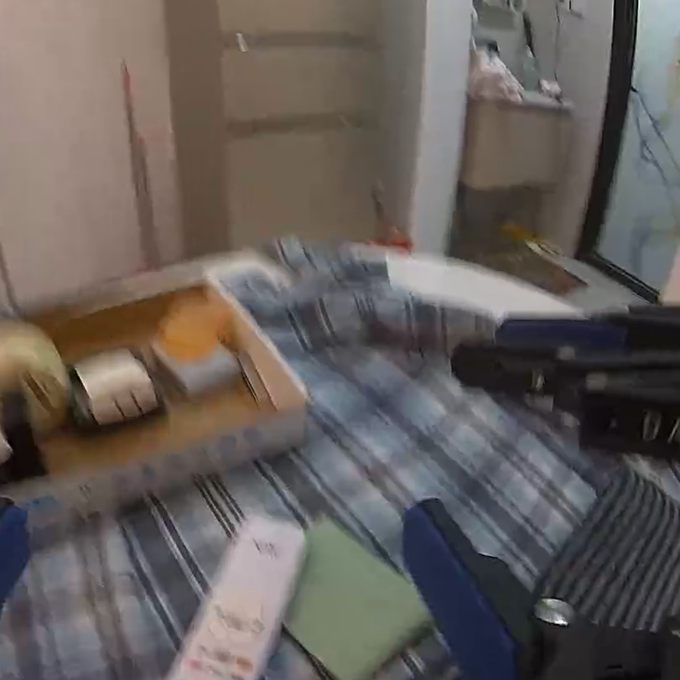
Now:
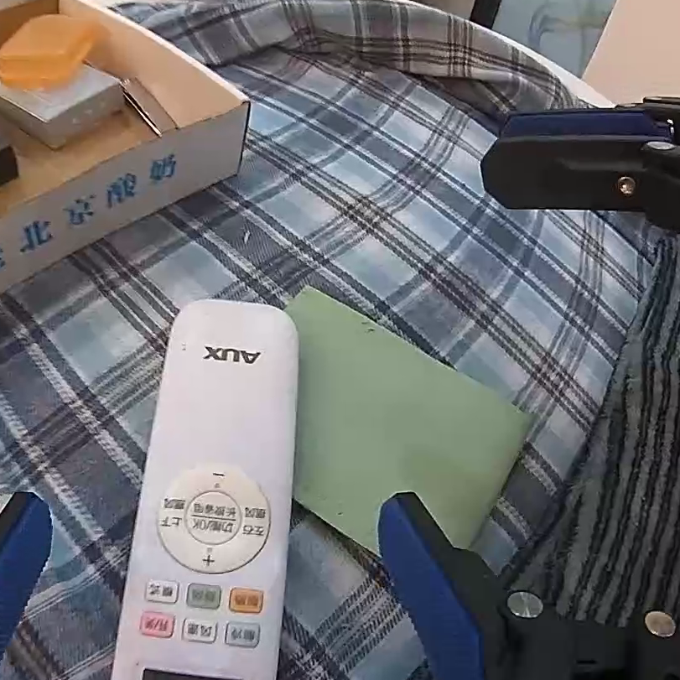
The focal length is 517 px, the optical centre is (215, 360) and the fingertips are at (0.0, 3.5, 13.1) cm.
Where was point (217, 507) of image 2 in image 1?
[239, 617]
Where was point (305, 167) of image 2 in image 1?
[348, 437]
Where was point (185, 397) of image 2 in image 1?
[236, 563]
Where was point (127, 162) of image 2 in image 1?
[234, 427]
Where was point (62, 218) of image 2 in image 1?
[191, 454]
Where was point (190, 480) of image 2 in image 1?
[228, 601]
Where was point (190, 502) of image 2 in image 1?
[226, 612]
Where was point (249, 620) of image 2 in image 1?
[242, 673]
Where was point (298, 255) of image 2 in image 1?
[325, 497]
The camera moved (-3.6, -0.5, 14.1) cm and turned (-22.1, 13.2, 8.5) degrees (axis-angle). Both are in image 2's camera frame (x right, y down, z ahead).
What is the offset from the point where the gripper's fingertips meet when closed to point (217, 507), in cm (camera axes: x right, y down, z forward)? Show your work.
In image 1: (239, 617)
Lens distortion: too large to triangulate
Depth by eye ≈ 13.0 cm
Right of the camera = (x - centre x) × depth / focal length = (217 - 215) × 13.0 / 517 = 0.1 cm
Down from the camera = (y - centre y) × depth / focal length = (507 - 360) × 13.0 / 517 = 3.7 cm
From the fingertips = (right, down, depth) - fingertips = (0.1, 3.7, 13.0) - (0.0, 3.5, 13.1) = (0.1, 0.2, -0.1) cm
Between the fingers? yes
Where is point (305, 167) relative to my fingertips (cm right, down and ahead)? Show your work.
In image 1: (348, 437)
Lens distortion: small
Without the rotation = (348, 437) rotated by (22.1, -13.2, -8.5) degrees = (221, 224)
Shift in x = 221 - 305 = -84 px
Pixels from centre = 221 - 215 = 6 px
Depth = (focal length × move right - pixels from centre × move ahead) / shift = (517 × (-3.6) - 6 × 14.1) / (-84) = (-1861.2 - 84.6) / (-84) = -1945.8 / (-84) = 23.2 cm
Right of the camera ≈ 4.3 cm
Down from the camera ≈ -9.2 cm
From the fingertips = (right, down, depth) - fingertips = (4.3, -9.2, 23.2) - (0.0, 3.5, 13.1) = (4.3, -12.7, 10.1) cm
Between the fingers? no
